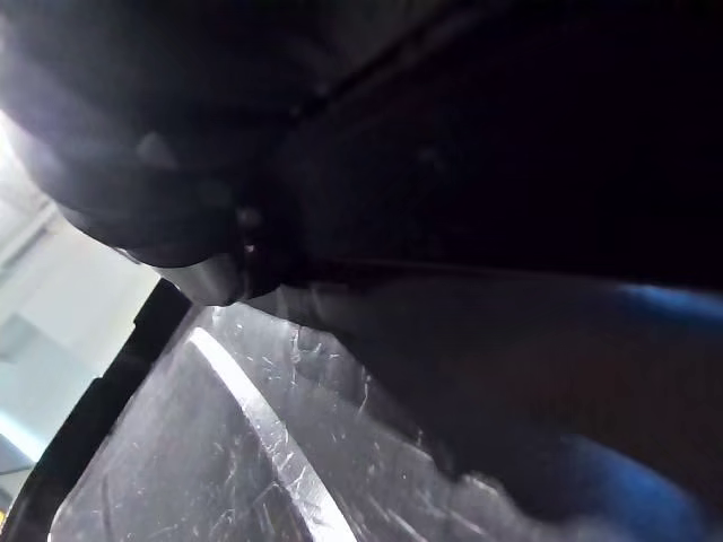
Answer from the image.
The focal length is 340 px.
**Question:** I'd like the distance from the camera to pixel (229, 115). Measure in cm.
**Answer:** roughly 6.3 centimeters

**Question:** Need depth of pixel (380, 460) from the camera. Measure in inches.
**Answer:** roughly 3.4 inches

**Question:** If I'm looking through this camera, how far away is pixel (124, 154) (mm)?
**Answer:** roughly 62 millimeters

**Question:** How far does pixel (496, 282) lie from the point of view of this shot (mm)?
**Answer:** roughly 74 millimeters

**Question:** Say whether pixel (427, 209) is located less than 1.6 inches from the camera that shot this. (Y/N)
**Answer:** N

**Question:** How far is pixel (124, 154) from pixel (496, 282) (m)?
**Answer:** roughly 0.076 meters

